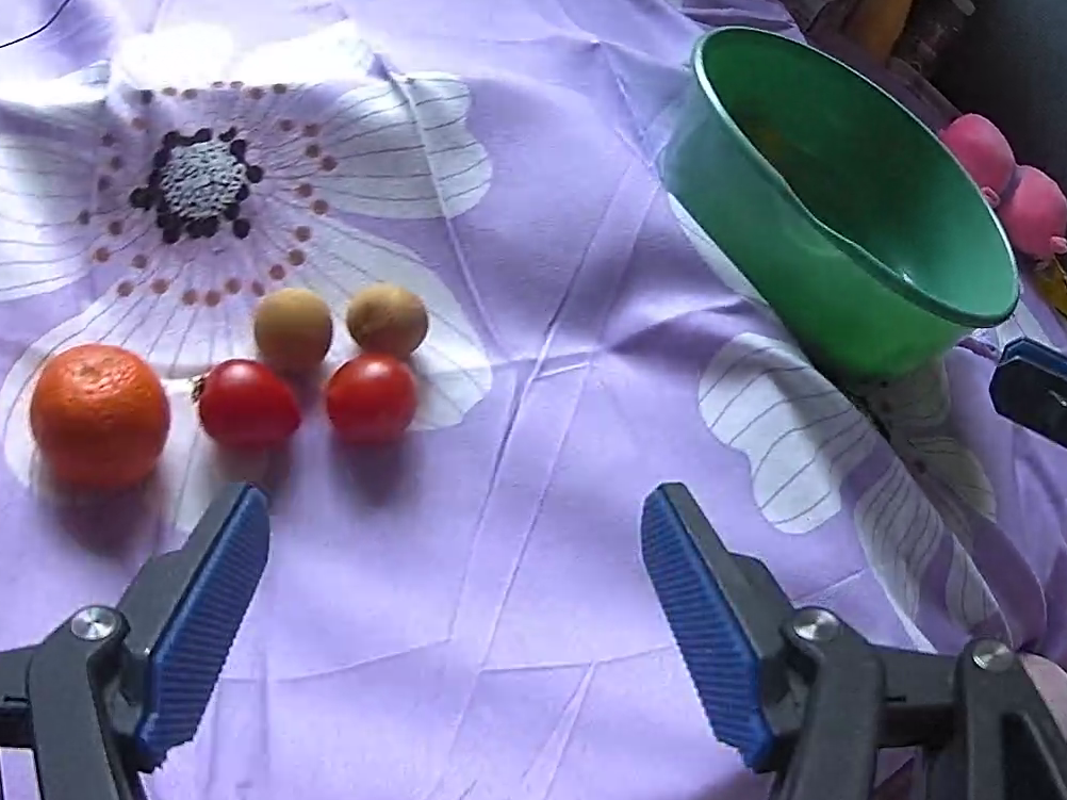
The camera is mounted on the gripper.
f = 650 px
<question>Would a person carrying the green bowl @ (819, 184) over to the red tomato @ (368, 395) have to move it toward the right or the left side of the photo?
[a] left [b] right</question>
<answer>[a]</answer>
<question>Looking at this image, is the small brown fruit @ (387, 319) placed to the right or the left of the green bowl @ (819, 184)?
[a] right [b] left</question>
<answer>[b]</answer>
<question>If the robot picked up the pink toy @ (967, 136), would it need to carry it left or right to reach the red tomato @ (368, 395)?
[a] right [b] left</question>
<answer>[b]</answer>
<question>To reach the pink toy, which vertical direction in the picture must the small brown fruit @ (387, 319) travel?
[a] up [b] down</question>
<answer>[a]</answer>
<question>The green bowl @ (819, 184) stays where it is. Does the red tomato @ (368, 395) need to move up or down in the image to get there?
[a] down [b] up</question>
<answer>[b]</answer>
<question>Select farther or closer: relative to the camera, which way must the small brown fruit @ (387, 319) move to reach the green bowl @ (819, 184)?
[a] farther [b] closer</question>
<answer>[a]</answer>
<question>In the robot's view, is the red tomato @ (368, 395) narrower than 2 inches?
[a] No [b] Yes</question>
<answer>[b]</answer>
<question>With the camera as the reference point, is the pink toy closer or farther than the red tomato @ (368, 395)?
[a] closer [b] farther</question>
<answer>[b]</answer>
